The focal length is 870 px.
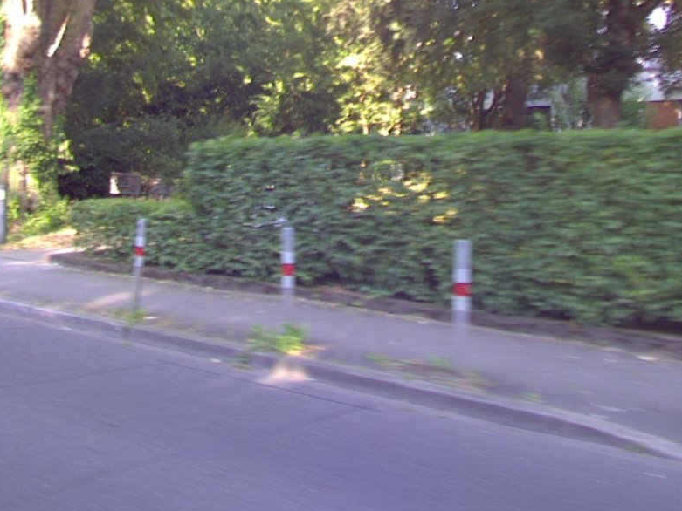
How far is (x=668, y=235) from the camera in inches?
279

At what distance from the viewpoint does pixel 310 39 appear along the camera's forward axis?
2971cm

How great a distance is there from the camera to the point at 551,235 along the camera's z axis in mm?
7654

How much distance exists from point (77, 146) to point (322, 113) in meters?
13.8

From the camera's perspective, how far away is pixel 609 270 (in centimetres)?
780

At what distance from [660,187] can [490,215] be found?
1.59 meters

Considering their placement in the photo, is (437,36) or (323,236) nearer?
(323,236)

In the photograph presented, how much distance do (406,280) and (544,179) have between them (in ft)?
6.20

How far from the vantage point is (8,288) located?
10.8m

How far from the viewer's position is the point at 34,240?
1554 centimetres

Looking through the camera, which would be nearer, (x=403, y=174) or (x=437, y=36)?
(x=403, y=174)

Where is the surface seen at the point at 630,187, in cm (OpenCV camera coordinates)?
(235, -54, 712)

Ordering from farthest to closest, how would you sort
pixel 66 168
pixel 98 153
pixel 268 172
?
pixel 98 153 > pixel 66 168 > pixel 268 172

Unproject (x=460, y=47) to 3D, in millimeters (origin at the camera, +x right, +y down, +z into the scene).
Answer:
(2729, -4598, 19481)

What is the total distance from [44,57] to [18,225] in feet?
10.6

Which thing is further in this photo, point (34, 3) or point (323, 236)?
point (34, 3)

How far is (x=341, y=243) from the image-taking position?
9.24 metres

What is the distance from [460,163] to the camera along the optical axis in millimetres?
8202

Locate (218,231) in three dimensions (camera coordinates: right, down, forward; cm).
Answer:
(-146, -29, 1038)

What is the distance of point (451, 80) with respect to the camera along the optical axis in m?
22.0

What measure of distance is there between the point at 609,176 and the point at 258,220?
4159 mm

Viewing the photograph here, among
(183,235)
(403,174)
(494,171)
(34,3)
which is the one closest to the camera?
(494,171)

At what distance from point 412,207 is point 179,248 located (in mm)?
3663
